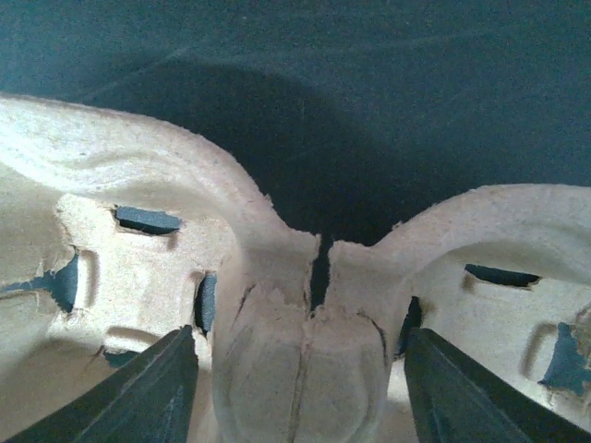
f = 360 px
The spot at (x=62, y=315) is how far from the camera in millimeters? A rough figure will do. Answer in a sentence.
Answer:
From where the picture was taken, the spot at (x=62, y=315) is about 121 mm away.
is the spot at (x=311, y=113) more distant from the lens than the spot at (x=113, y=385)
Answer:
Yes.
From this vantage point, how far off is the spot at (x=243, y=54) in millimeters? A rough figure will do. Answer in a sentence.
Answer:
The spot at (x=243, y=54) is at a depth of 106 mm.
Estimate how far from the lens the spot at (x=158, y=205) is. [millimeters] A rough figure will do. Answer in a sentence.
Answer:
From the viewpoint of this photo, the spot at (x=158, y=205) is 93 mm away.
